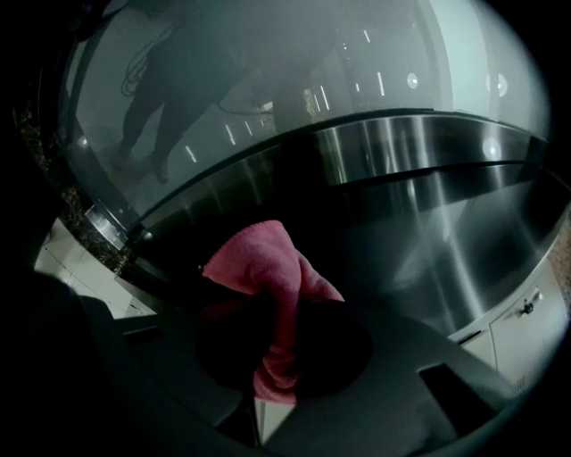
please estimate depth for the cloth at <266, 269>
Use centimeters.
~9.7 cm
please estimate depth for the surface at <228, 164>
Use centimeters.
~19.9 cm
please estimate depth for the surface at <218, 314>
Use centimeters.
~5.5 cm
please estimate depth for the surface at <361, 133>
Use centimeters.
~14.6 cm
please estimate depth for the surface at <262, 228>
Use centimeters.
~10.6 cm
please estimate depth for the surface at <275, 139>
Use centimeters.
~17.2 cm
